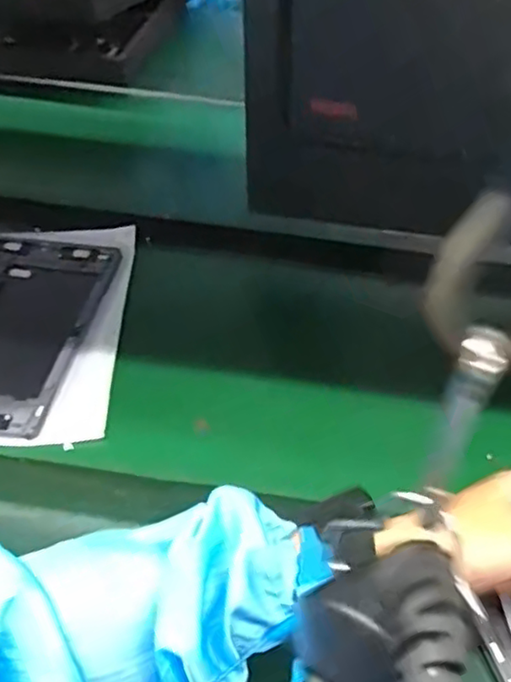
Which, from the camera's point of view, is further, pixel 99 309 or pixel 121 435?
pixel 99 309

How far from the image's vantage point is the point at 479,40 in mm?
526

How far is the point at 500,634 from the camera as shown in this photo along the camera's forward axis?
390 millimetres

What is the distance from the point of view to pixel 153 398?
0.556 meters

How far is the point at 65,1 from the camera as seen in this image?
1036mm

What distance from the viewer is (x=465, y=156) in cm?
58.2

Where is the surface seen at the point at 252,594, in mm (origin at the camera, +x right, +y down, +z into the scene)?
(-1, 123, 297)

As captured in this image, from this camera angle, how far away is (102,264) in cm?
71.1

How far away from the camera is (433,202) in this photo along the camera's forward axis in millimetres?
623

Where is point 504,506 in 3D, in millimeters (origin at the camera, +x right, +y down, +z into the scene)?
(136, 91, 330)

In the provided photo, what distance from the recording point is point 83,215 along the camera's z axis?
77.3cm

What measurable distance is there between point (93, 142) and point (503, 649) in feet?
2.664

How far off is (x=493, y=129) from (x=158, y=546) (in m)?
0.445

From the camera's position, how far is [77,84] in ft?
3.456

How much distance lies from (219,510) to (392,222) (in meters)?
0.422

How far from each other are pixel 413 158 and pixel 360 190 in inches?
2.30

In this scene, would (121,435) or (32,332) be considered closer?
(121,435)

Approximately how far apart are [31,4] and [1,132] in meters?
0.203

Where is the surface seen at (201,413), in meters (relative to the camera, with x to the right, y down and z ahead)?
(-0.043, 0.064, 0.543)

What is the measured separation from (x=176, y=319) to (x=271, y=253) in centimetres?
13.2
